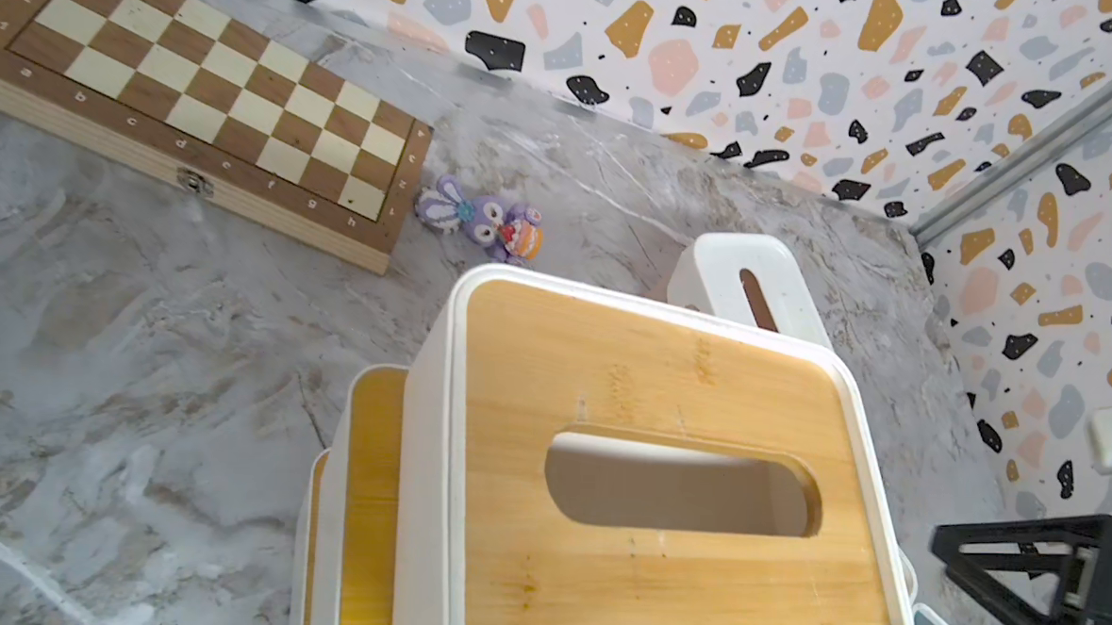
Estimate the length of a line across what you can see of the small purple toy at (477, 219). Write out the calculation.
Real size ≈ 9.5 cm
Opposite edges: (419, 196), (541, 244)
Size in pixels = √((541 − 419)² + (244 − 196)²) = 131 px
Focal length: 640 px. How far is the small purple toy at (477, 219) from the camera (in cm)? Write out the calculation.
Distance = focal length × real size / size in pixels = 640 × 9.5 / 131 = 46.4 cm
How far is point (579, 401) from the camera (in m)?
0.19
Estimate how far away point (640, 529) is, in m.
0.19
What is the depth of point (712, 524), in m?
0.20
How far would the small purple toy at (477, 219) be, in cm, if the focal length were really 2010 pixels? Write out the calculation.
Distance = focal length × real size / size in pixels = 2010 × 9.5 / 131 = 145.8 cm
